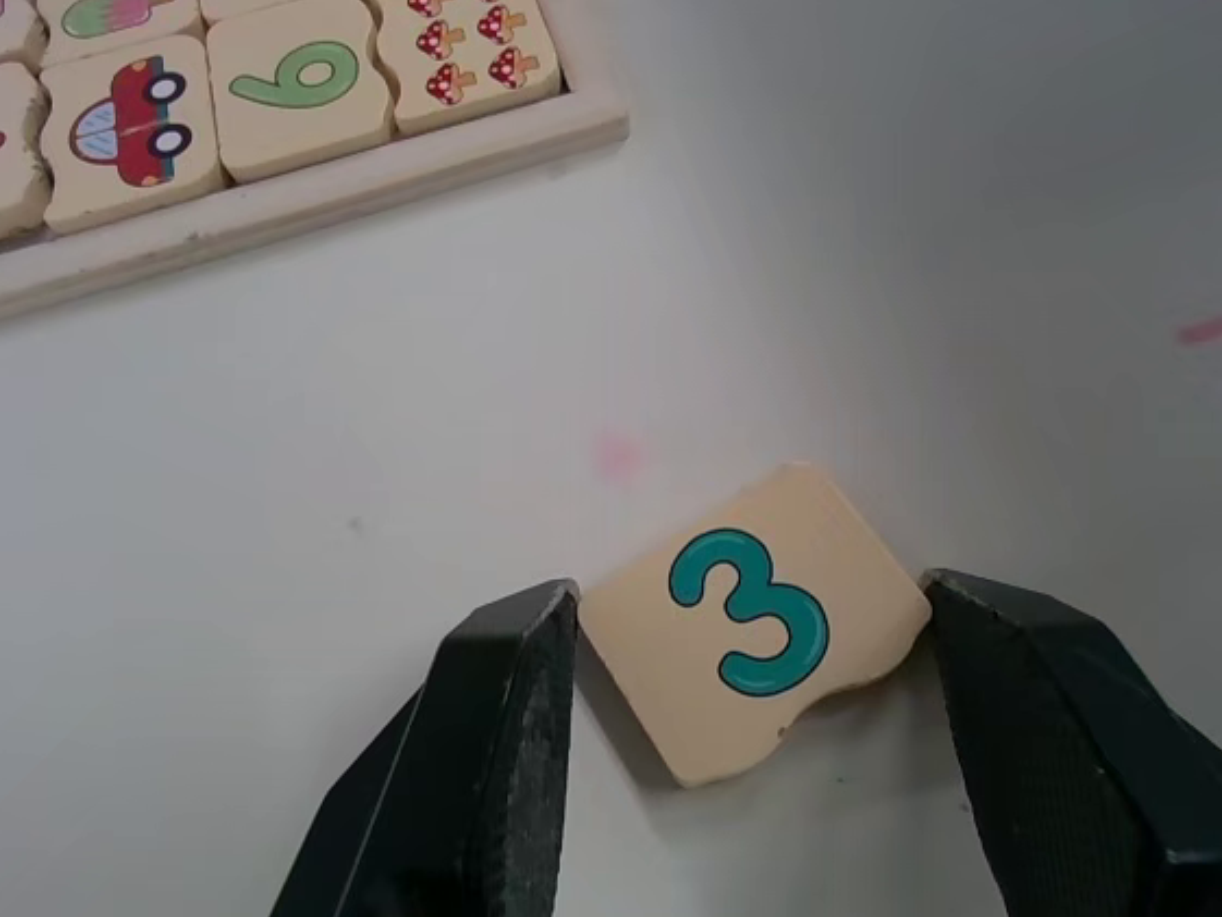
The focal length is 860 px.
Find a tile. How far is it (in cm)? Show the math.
Position in the image: (131, 129)
Endpoints: (45, 153), (209, 111)
Size in pixels = √((209 − 45)² + (153 − 111)²) = 169 px
Physical size ≈ 2.7 cm
Depth = focal length × physical size ÷ size in pixels = 860 × 2.7 ÷ 169 = 13.7 cm
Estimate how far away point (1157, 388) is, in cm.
11.2
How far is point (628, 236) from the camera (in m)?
0.127
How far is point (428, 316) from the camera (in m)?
0.122
